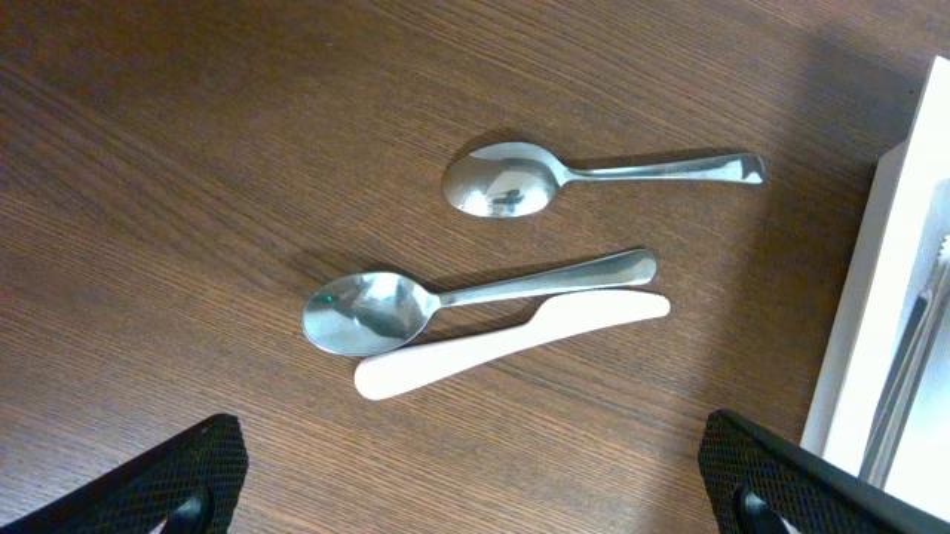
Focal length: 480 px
Left or right: where is the spoon at (502, 183) relative to the jaws?
Hmm, right.
100 mm forward along the gripper axis — would that still leave it short of the spoon at (502, 183)? Answer yes or no.
yes
